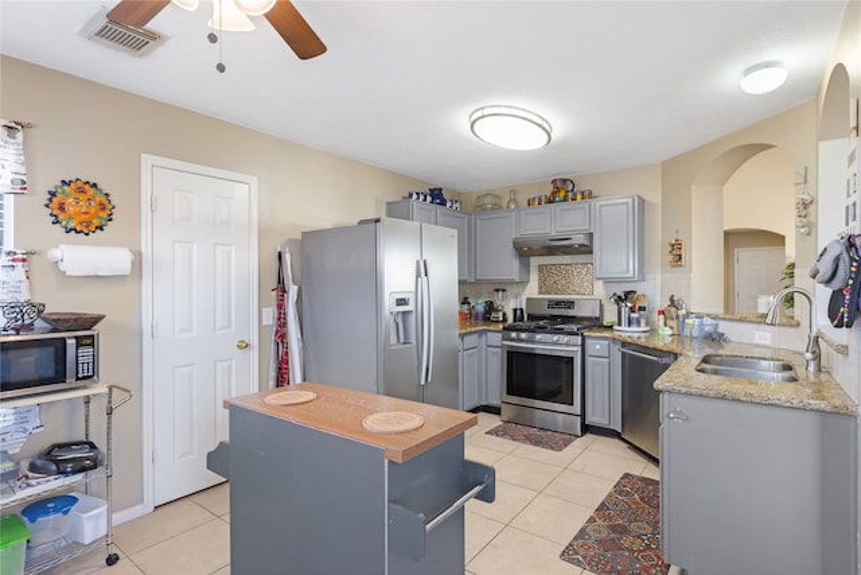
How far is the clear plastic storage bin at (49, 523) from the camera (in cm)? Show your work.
Edges: (21, 516), (78, 499)
Real span ≈ 29.1 cm
Span in the image = √((78 − 21)² + (516 − 499)²) = 59 px
Focal length ≈ 440 px
Distance = focal length × real span / span in the image = 440 × 29.1 / 59 = 217.0 cm
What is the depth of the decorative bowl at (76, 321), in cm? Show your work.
Edges: (40, 317), (105, 317)
Real span ≈ 31.7 cm
Span in the image = 105 − 40 = 65 px
Distance = focal length × real span / span in the image = 440 × 31.7 / 65 = 214.6 cm
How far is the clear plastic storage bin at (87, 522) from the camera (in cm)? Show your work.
Edges: (86, 494), (86, 545)
Real span ≈ 25.6 cm
Span in the image = 545 − 494 = 51 px
Distance = focal length × real span / span in the image = 440 × 25.6 / 51 = 220.9 cm
